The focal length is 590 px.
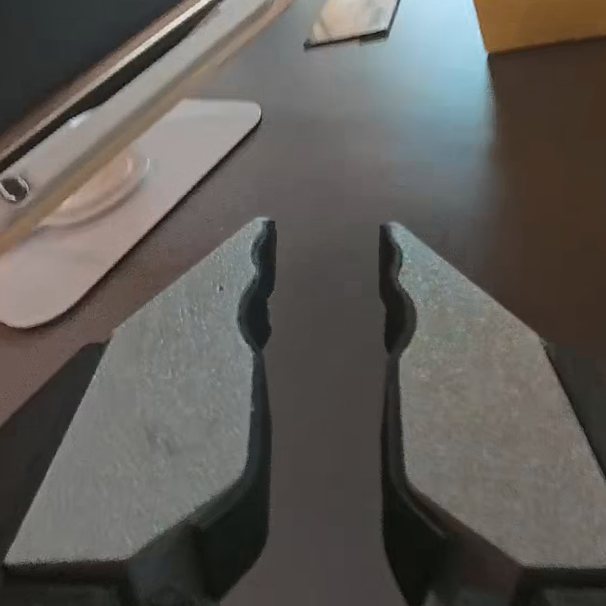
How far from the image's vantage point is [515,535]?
0.067 meters

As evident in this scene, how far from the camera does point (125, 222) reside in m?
0.383

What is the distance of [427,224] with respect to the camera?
28.8 centimetres

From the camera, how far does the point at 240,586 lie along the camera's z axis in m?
0.200

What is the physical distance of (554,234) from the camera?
0.255 metres

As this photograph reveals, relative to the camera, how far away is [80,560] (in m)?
0.066

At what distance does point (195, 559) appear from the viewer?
0.070m

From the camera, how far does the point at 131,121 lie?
28.3 cm
